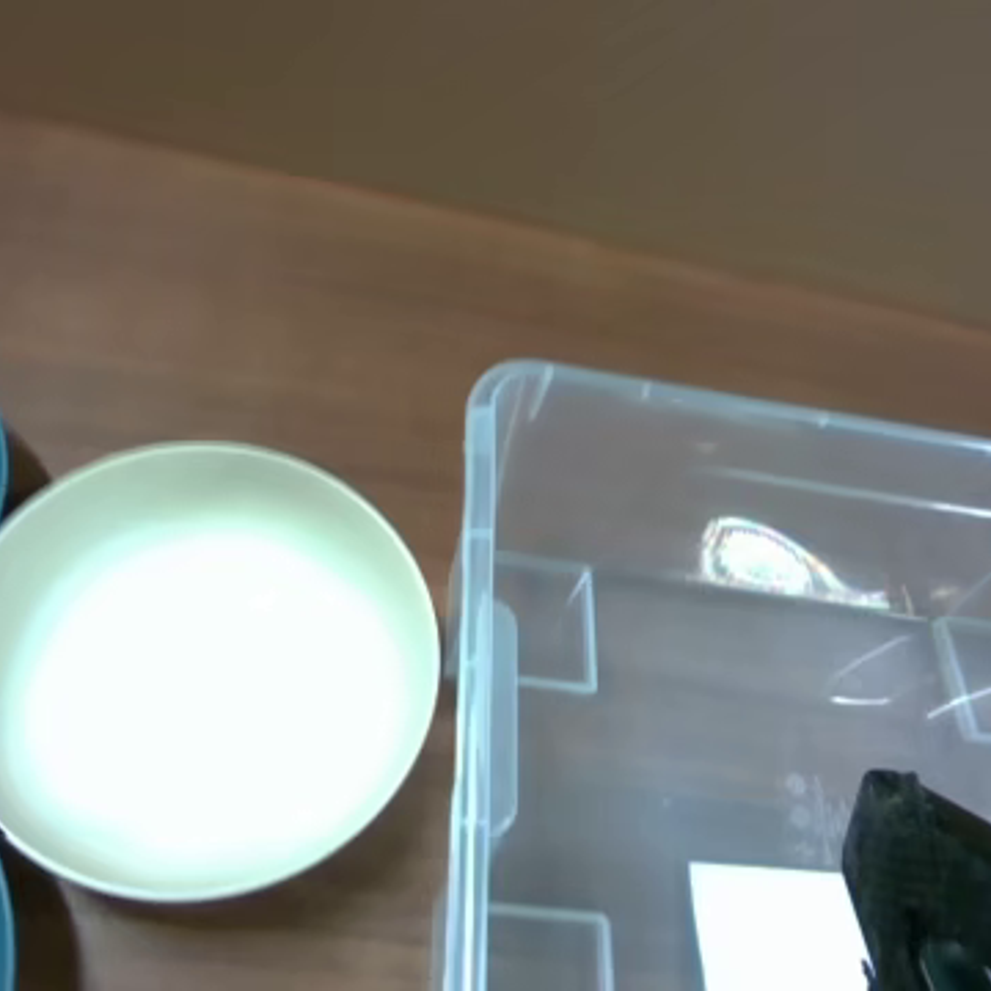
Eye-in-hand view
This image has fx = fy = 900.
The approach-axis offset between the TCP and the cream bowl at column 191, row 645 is 269 mm.
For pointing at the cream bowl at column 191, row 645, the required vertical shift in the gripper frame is down.
